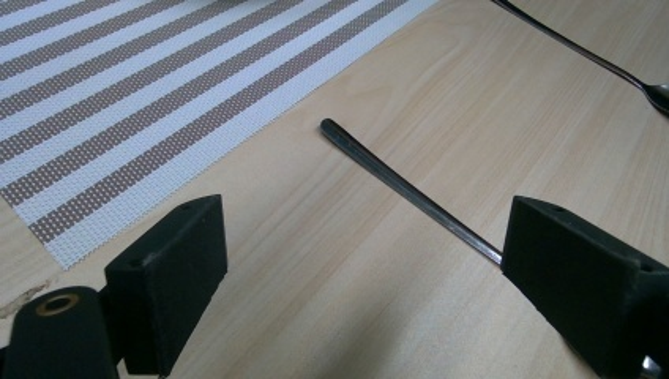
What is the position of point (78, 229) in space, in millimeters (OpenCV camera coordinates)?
(-104, 16, 138)

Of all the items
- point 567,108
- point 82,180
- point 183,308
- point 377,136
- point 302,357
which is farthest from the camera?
point 567,108

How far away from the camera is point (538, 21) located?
257mm

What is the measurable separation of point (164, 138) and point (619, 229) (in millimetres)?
232

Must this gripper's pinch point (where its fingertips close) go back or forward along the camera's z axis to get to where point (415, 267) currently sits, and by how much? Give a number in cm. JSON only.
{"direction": "forward", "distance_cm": 3.6}

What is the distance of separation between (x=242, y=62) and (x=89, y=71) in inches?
3.08

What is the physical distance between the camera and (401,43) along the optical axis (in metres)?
0.222

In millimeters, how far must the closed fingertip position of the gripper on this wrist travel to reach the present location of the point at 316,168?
60

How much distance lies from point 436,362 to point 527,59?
0.208m

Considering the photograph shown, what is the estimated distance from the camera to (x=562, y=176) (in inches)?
7.35

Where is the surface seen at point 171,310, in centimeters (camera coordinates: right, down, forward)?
(-3.3, 2.5, 7.0)

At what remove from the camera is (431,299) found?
0.472ft

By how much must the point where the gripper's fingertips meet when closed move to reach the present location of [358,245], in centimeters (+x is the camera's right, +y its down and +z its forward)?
(0.1, 1.7, 3.8)

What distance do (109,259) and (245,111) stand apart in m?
0.092

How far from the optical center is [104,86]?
0.174 metres

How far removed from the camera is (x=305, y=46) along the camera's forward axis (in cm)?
20.8

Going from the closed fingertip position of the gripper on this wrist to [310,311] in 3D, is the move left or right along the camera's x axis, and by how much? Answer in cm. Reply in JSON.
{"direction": "left", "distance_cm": 1.9}

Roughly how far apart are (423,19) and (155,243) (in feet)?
0.769

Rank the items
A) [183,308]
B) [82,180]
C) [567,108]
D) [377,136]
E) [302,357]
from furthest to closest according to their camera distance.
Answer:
[567,108]
[377,136]
[82,180]
[302,357]
[183,308]

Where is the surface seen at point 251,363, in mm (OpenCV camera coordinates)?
(-30, 63, 123)

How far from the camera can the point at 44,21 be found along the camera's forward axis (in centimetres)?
19.0

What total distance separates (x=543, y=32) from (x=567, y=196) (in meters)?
0.145

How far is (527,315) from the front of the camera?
0.146 m

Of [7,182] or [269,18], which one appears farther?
[269,18]

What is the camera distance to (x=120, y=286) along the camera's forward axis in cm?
6.2

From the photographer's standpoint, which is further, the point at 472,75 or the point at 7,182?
the point at 472,75
